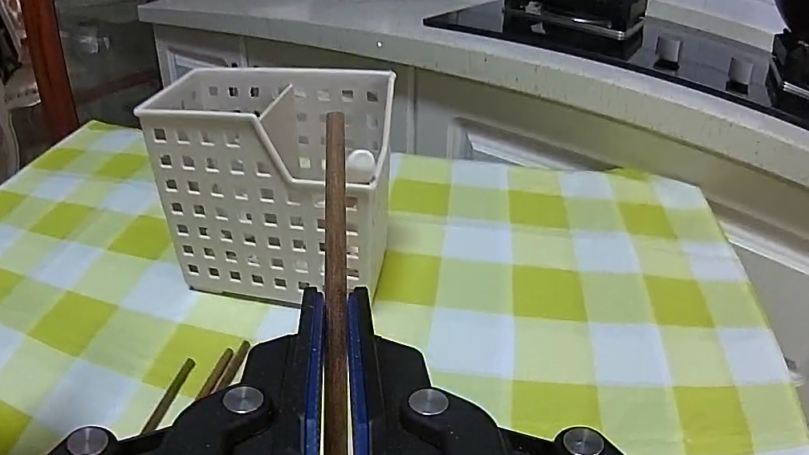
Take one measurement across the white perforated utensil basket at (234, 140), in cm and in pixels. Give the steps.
Actual size ≈ 16.3 cm
Opposite edges: (256, 298), (265, 68)
Size in the image = √((265 − 256)² + (298 − 68)²) = 230 px
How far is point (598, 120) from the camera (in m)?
0.508
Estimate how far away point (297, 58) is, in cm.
82.2
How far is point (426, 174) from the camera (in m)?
0.500
